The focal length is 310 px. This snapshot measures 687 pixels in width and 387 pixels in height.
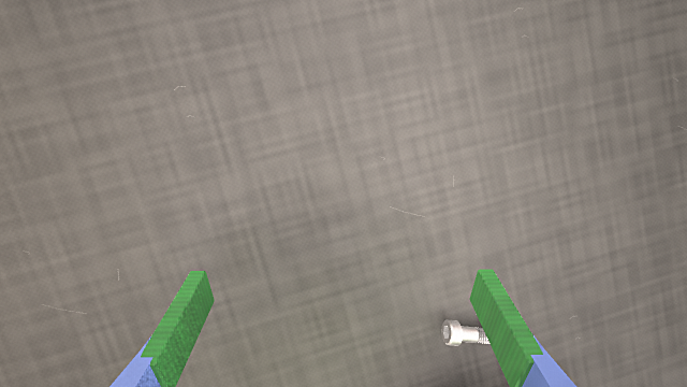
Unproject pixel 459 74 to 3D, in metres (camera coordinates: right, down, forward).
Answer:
(0.059, -0.060, 0.156)

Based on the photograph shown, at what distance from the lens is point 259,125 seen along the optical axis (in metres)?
0.15

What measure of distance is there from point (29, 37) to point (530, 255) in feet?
0.86

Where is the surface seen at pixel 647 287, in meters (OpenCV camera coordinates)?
(0.179, 0.055, 0.181)

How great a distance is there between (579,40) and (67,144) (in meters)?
0.26

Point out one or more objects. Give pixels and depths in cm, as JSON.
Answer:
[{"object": "bolt", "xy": [462, 333], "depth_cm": 15.7}]

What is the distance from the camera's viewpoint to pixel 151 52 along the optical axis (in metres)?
0.14

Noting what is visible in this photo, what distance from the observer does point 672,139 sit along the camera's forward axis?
17.3 cm

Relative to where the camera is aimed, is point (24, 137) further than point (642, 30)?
No

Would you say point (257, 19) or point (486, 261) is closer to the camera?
point (257, 19)

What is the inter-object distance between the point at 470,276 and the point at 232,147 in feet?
0.46

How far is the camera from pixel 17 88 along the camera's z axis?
13.4 centimetres

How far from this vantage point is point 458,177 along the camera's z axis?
0.16m

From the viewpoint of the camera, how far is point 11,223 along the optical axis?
0.455 feet

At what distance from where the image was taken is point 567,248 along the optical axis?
0.17m

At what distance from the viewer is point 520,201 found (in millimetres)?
166

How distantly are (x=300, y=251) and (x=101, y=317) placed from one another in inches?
3.90
